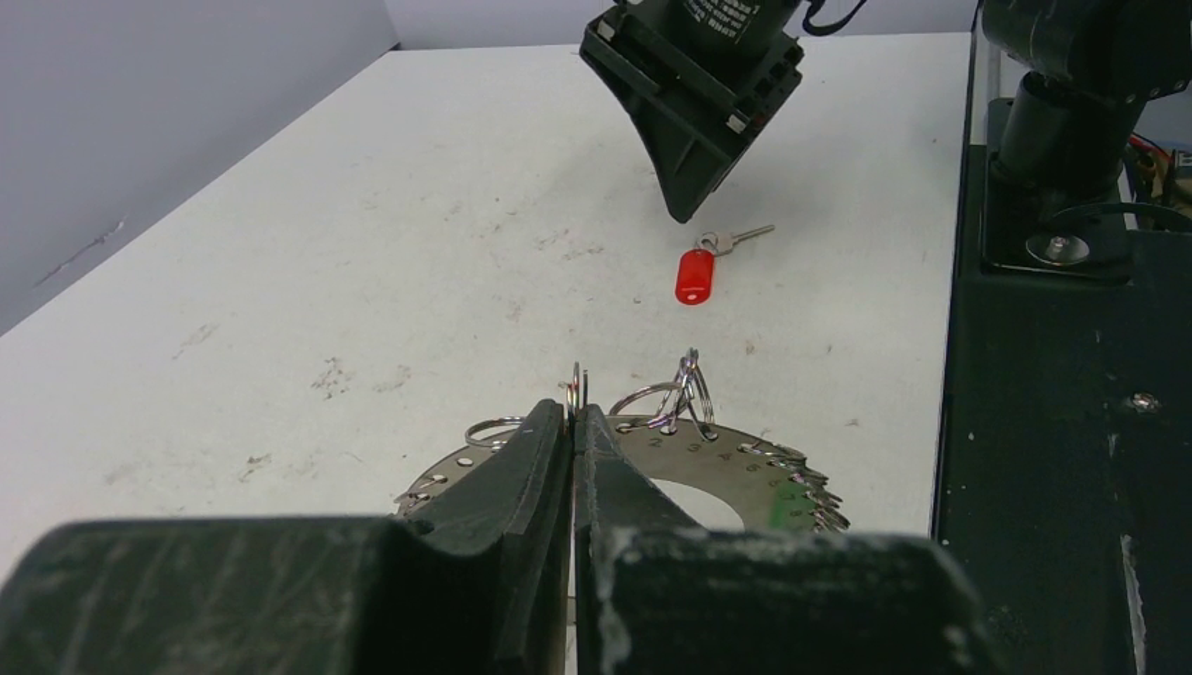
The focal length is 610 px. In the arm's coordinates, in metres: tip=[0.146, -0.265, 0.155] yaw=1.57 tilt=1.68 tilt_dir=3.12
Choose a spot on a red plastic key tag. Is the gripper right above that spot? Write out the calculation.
Red plastic key tag: pixel (697, 263)
Going straight down, the gripper lands at: (642, 635)
Gap right in the image ~ 0.049 m
Gap up in the image ~ 0.226 m
Image right, in the arm's axes = (cos(yaw), sin(yaw)) = (cos(1.57), sin(1.57)) = (0.001, 1.000)
Image up, in the arm's axes = (-sin(yaw), cos(yaw)) = (-1.000, 0.001)
Move = gap right * image right + gap up * image up = 0.049 * (0.001, 1.000) + 0.226 * (-1.000, 0.001) = (-0.226, 0.049) m
Target = tip + move = (0.146, -0.265) + (-0.226, 0.049) = (-0.080, -0.216) m
Length of the move = sqrt((-0.226)**2 + 0.049**2) = 0.231 m
Lined up (within 0.02 m)? 0.231 >= 0.02, so no
